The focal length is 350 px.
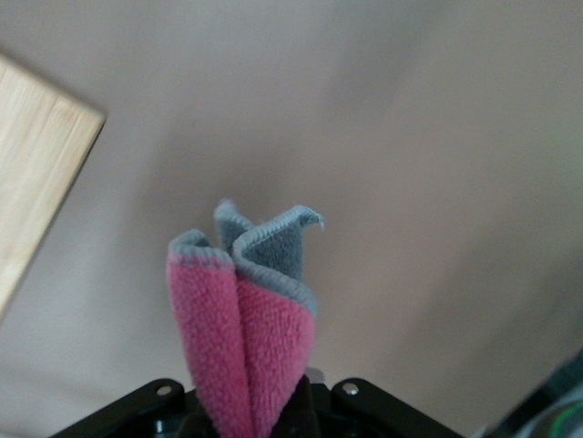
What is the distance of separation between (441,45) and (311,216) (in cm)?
31.0

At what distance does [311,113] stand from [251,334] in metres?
0.330

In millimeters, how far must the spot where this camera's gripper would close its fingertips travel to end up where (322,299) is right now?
341

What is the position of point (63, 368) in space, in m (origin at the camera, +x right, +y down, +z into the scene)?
(-0.317, 0.203, 0.480)

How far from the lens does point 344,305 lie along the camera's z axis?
508 millimetres

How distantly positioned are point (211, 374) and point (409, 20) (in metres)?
0.397

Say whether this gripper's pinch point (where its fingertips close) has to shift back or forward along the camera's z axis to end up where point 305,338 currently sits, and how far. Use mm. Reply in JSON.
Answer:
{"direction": "back", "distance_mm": 60}

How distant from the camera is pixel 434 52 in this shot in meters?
0.383

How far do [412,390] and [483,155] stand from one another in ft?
1.373

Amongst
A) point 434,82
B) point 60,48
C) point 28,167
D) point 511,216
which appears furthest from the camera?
point 511,216

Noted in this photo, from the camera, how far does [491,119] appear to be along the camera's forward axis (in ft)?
1.396

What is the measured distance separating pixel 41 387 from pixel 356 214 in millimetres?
497

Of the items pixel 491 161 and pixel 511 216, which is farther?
pixel 511 216

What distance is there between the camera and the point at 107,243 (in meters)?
0.413

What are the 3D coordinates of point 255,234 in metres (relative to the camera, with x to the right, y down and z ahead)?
(-0.015, 0.005, 0.136)

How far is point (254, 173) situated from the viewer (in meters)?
0.411

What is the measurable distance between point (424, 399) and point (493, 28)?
58.9 cm

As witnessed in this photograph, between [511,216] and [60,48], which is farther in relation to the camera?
[511,216]

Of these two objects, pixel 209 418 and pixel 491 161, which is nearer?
pixel 209 418

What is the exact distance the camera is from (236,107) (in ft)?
1.236

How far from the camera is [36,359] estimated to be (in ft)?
1.534

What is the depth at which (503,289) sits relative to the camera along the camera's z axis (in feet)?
1.783

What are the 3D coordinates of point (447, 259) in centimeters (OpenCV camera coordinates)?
(22.0, 5.6, 50.2)

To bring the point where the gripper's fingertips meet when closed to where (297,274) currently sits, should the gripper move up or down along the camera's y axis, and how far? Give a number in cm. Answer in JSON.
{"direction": "up", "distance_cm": 3.7}

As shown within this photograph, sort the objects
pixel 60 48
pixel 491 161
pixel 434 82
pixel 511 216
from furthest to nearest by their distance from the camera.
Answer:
pixel 511 216
pixel 491 161
pixel 434 82
pixel 60 48

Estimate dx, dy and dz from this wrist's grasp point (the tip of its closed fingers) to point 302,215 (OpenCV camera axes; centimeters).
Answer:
(1.5, -6.2, 0.3)

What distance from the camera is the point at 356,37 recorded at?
365mm
